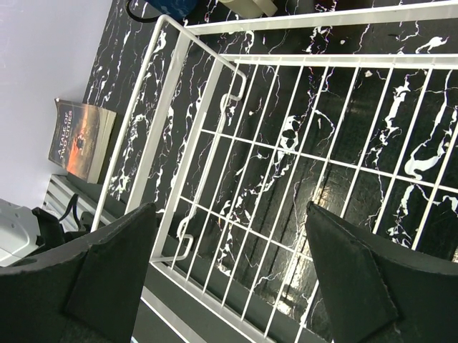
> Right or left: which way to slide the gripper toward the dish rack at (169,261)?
left
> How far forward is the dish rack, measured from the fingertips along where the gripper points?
6.2 cm
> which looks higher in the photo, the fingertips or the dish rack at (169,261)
the fingertips
